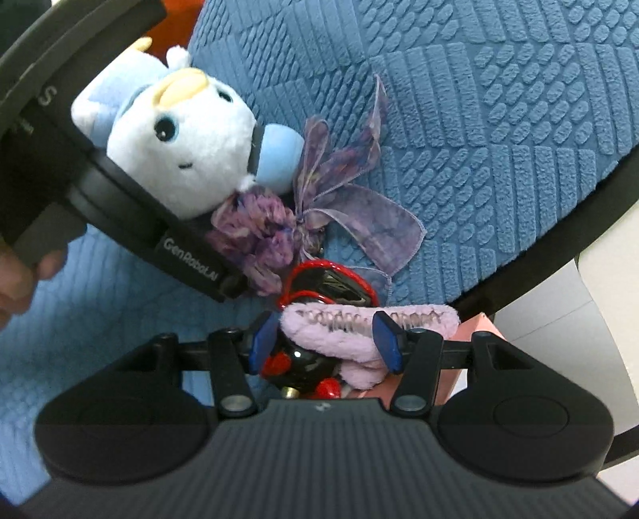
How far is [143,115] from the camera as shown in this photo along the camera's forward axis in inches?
6.14

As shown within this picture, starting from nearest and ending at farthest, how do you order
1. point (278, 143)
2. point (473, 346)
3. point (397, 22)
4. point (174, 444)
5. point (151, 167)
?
point (174, 444) < point (473, 346) < point (397, 22) < point (151, 167) < point (278, 143)

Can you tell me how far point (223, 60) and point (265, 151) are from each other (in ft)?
0.392

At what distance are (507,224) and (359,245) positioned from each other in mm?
113

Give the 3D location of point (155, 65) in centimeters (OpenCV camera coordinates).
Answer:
(-14.9, -16.5, 19.6)

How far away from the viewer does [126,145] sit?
0.159m

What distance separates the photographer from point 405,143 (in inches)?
7.01

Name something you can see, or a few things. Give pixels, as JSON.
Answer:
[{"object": "lilac fuzzy clip", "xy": [360, 331]}]

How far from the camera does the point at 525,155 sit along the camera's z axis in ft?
0.429

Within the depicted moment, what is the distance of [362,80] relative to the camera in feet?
0.571

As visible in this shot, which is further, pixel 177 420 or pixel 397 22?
pixel 397 22

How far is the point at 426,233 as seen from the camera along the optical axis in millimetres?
192

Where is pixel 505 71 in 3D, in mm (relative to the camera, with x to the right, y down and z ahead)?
(105, -99, 118)

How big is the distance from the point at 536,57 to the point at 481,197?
0.096 metres

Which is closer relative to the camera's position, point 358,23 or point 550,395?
point 550,395

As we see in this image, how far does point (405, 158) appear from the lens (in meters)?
0.183

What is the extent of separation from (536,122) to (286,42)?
0.186 meters

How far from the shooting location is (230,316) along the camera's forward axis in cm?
21.7
